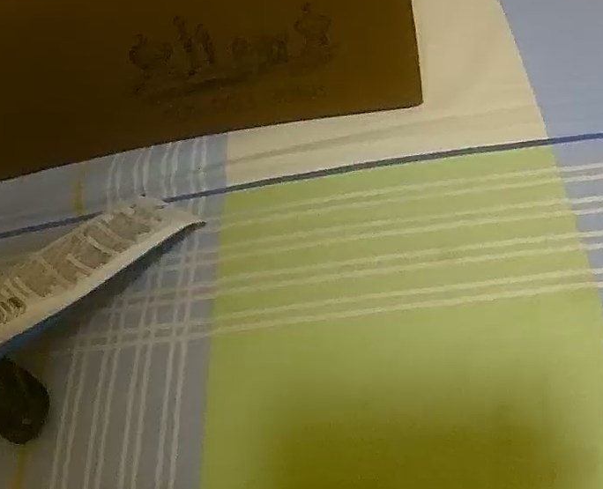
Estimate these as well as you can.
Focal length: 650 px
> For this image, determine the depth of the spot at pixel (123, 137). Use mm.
Its depth is about 315 millimetres.
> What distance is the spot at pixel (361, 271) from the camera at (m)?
Close to 0.253 metres.
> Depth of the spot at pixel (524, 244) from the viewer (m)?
0.246 metres.
